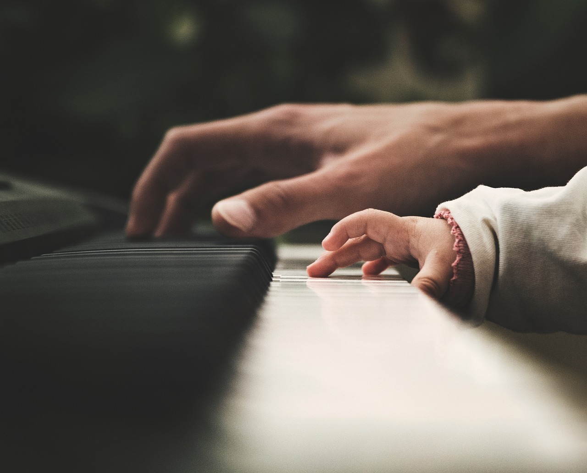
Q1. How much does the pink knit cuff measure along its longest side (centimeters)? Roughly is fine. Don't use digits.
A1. Six centimetres.

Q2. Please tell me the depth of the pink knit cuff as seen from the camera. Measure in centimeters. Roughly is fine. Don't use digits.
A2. Forty-five centimetres.

